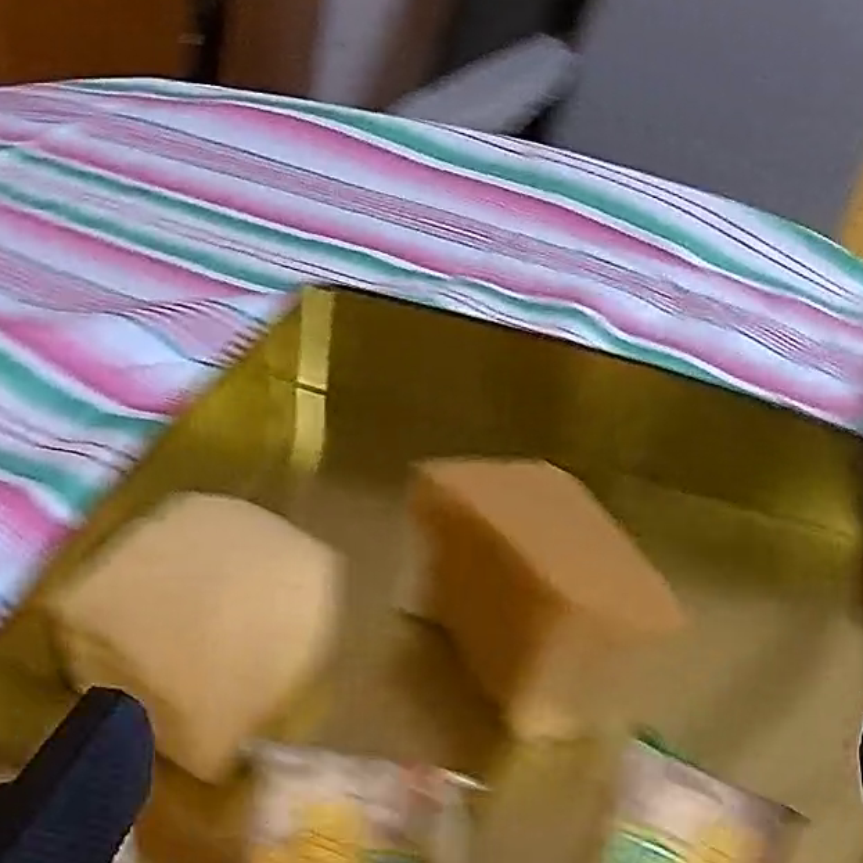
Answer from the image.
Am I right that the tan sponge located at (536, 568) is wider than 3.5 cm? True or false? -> true
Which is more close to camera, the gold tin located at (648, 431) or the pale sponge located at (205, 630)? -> The closer one is the pale sponge.
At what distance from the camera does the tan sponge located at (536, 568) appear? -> Approximately 21.5 cm.
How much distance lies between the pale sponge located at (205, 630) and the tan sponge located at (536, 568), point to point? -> Roughly 8.5 cm in a straight line.
